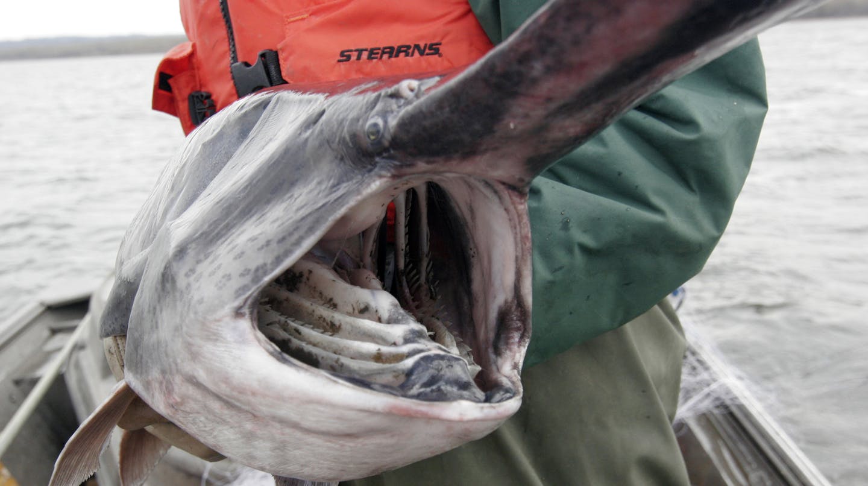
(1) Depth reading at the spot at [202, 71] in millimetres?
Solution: 953 millimetres.
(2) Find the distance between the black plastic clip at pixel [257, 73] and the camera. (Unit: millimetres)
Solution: 832 millimetres.
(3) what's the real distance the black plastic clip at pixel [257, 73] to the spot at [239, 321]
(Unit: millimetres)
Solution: 383 millimetres.
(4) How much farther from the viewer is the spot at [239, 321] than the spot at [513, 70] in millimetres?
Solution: 92 millimetres.
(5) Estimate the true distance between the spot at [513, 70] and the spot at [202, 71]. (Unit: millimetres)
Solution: 613 millimetres.
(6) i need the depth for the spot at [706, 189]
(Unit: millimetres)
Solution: 741 millimetres.
